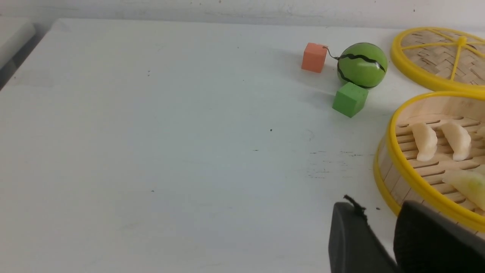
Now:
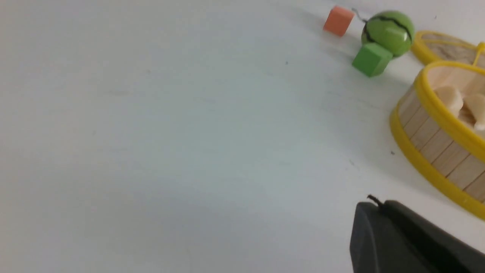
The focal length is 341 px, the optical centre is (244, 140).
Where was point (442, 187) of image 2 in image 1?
hidden
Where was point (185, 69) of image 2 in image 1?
[180, 176]
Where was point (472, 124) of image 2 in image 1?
[450, 155]
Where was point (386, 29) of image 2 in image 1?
[357, 64]
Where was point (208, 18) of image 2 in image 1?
[192, 101]
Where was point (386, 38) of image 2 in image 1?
[359, 74]
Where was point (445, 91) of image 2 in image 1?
[419, 129]
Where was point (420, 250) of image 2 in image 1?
on the gripper
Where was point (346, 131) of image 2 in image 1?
[331, 195]
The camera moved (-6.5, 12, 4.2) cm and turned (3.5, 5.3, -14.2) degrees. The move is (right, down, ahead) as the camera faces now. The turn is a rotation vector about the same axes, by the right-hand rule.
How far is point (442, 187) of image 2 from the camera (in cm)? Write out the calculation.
Match in image 1: hidden, so can't triangulate
Depth by eye ≈ 33.3 cm
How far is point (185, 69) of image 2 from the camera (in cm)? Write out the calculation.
Match in image 1: (180, 176)
Lens distortion: small
With the camera's turn undone = (180, 176) rotated by (-3.5, -5.3, 14.2) degrees = (137, 177)
Disparity in y = 177 − 69 = 108 px
Pixels from centre = 177 − 140 = 37 px
Depth = (focal length × move down − pixels from centre × move ahead) / disparity = (341 × 12 − 37 × 4.2) / 108 = (4092 − 155.4) / 108 = 3936.6 / 108 = 36.4 cm
